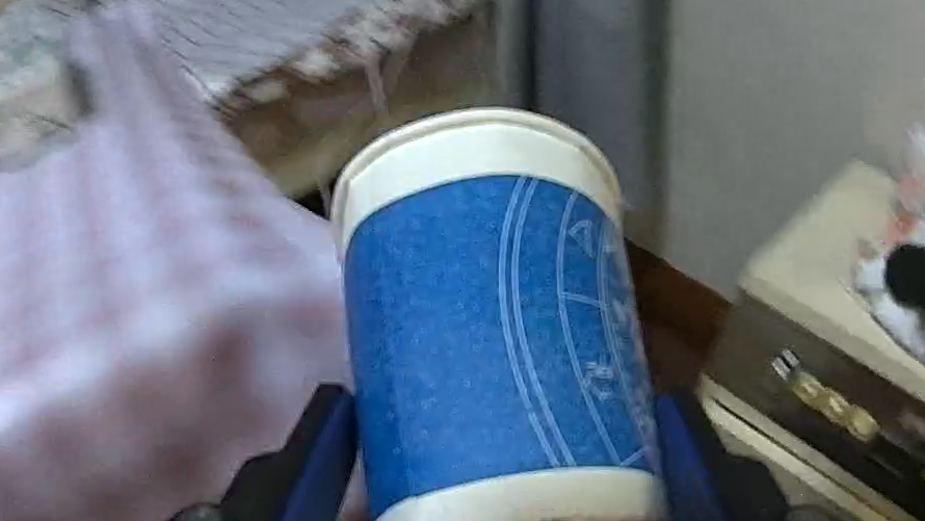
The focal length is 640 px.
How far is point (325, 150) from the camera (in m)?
1.091
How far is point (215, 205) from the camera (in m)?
0.216
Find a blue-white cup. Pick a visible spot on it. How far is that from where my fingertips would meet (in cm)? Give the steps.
Where the fingertips would meet: at (499, 403), depth ≈ 13.1 cm
Blue-white cup: at (499, 366), depth ≈ 9.8 cm
Ahead = object depth - fingertip depth = 9.8 - 13.1 = -3.3 cm
Right of the fingertips ≈ 0.0 cm
Down from the fingertips ≈ -1.5 cm
Distance = √(ahead² + right² + down²) = √((-3.3)² + 0.0² + (-1.5)²) = 3.6 cm
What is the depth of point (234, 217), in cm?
21.2
